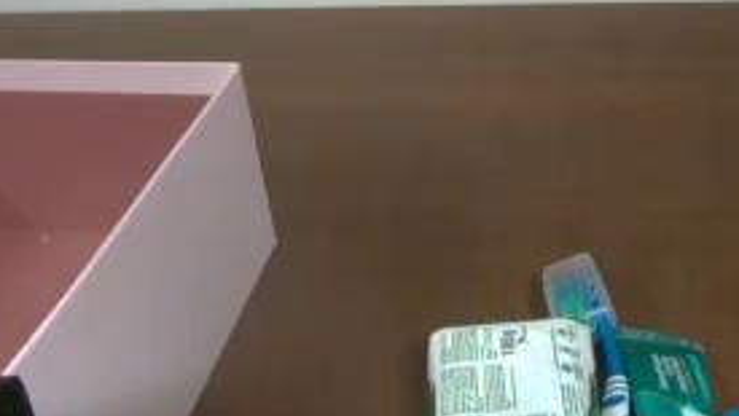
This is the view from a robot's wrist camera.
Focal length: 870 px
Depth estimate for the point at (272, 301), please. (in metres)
0.384 m.
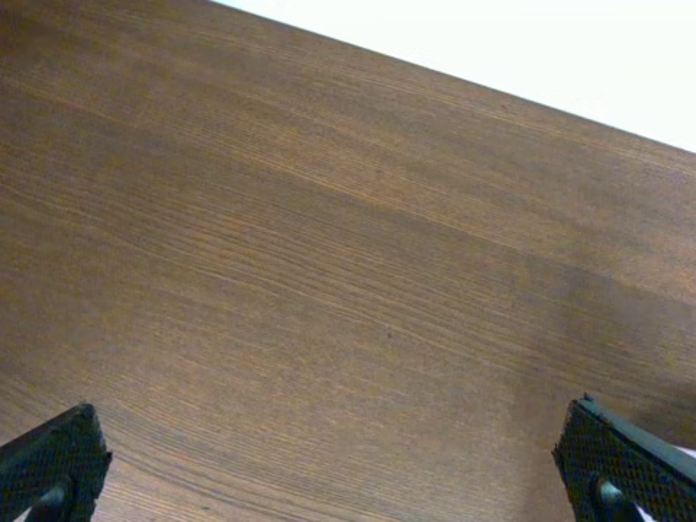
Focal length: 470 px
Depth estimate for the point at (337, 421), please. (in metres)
0.376 m.
